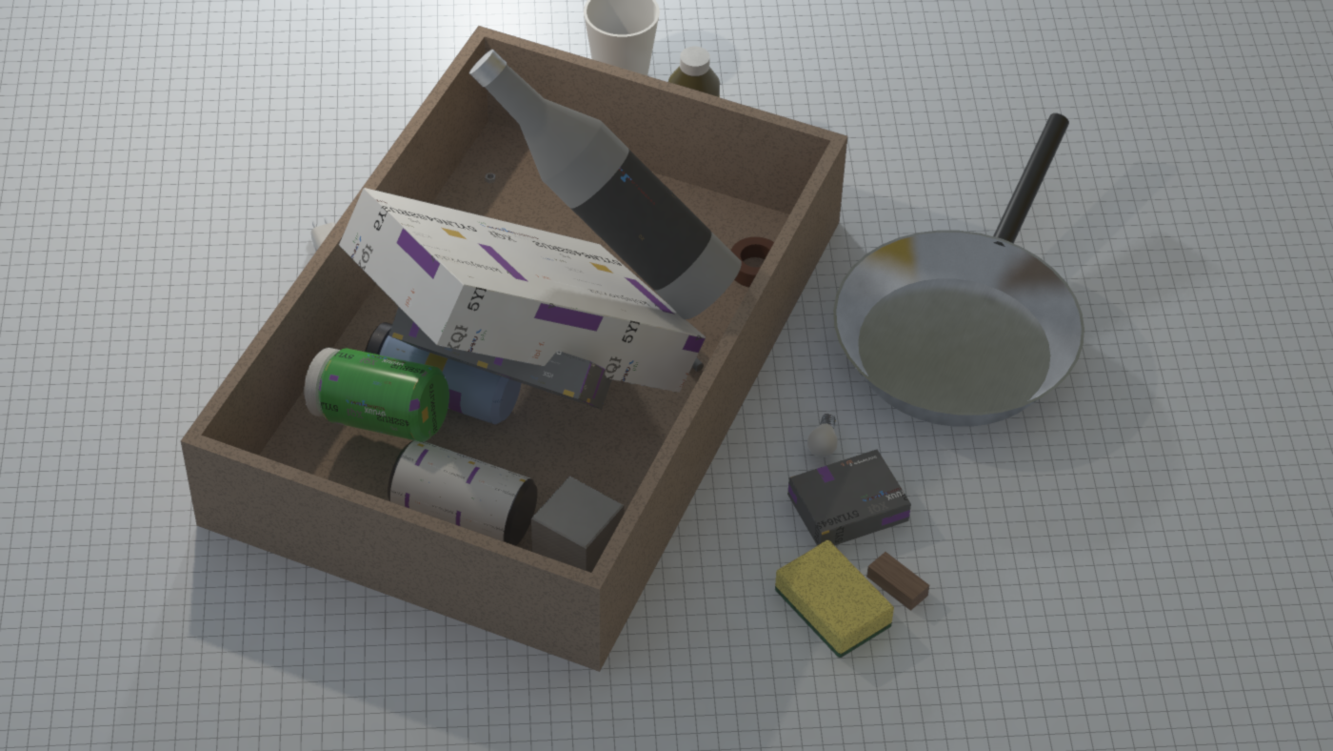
Prompt: Is the cup at pixel 622,31 located more distant from the camera compared to the can at pixel 463,491? Write 1 for yes and 0 for no.
Response: 1

Prompt: checking depth order, the spot at 677,6 or the jar at pixel 377,393 nearer the camera? Tell me briefly.
Response: The jar at pixel 377,393 is in front.

Prompt: From this vantage point, how far off is the box at pixel 518,291? Tell me briefly.
Response: Roughly 2.24 m from the viewpoint.

Prompt: How far apart are the can at pixel 463,491 and the jar at pixel 377,393 in real space, point to point? Tell me briefly.
Response: roughly 0.12 m

Prompt: What's the z-distance of the spot at 626,274 from the camera? Tell me briefly.
Response: Maybe 2.45 m.

Prompt: I need to know: is the spot at 846,255 over 4 m from the camera? Write 1 for yes and 0 for no.
Response: 0

Prompt: What is the distance between the camera and the spot at 156,64? Tell me briefly.
Response: I'd estimate 2.75 m.

Prompt: Which sits in front relative to the camera, the spot at 527,52 or the spot at 612,638? Tell me briefly.
Response: Closer: the spot at 612,638

